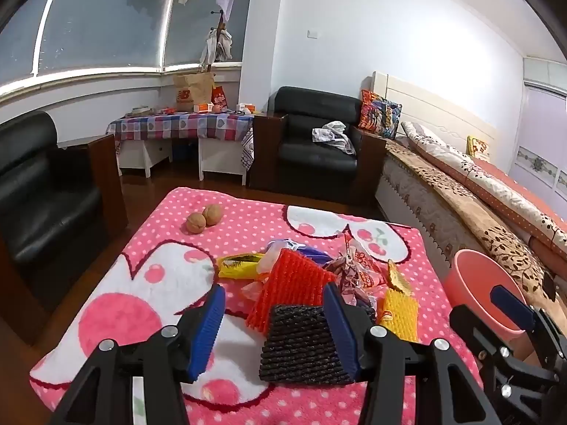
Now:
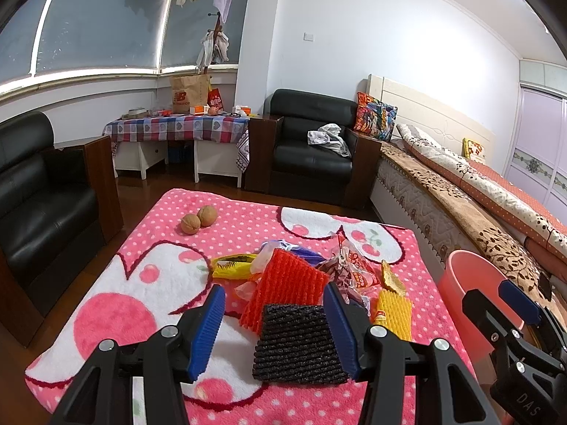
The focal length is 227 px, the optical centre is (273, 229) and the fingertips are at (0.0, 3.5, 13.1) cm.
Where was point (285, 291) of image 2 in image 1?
[292, 292]
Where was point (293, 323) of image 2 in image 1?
[300, 324]
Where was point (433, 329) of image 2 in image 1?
[439, 329]
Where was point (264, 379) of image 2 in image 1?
[270, 380]
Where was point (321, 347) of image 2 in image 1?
[328, 348]
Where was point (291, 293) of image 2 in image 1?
[298, 293]
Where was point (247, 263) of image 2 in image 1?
[253, 262]
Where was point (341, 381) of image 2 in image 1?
[347, 381]
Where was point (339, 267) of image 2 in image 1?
[346, 267]
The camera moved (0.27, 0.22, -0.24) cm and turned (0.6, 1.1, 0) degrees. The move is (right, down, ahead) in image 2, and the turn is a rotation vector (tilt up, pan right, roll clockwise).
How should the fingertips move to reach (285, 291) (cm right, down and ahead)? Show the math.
In image 1: (292, 292)
Lens distortion: small
Without the rotation = (292, 292) rotated by (-0.6, -1.1, 0) degrees = (288, 294)
Parallax in x = 288 - 285 = 3 px, too small to triangulate
Depth: about 20.8 cm
Right of the camera = (x - centre x) * depth / focal length = (285 - 273) * 20.8 / 227 = 1.1 cm
Down from the camera = (y - centre y) * depth / focal length = (291 - 229) * 20.8 / 227 = 5.7 cm
Offset = (right, down, depth) - fingertips = (1.1, 5.7, 20.8) - (0.0, 3.5, 13.1) = (1.1, 2.2, 7.7) cm
Between the fingers? no
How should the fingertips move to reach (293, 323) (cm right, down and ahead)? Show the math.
In image 1: (300, 324)
Lens distortion: small
Without the rotation = (300, 324) rotated by (-0.6, -1.1, 0) degrees = (296, 327)
Parallax in y = 327 - 323 = 4 px, too small to triangulate
Depth: about 17.6 cm
Right of the camera: about 1.6 cm
Down from the camera: about 7.8 cm
Offset = (right, down, depth) - fingertips = (1.6, 7.8, 17.6) - (0.0, 3.5, 13.1) = (1.6, 4.3, 4.5) cm
Between the fingers? no
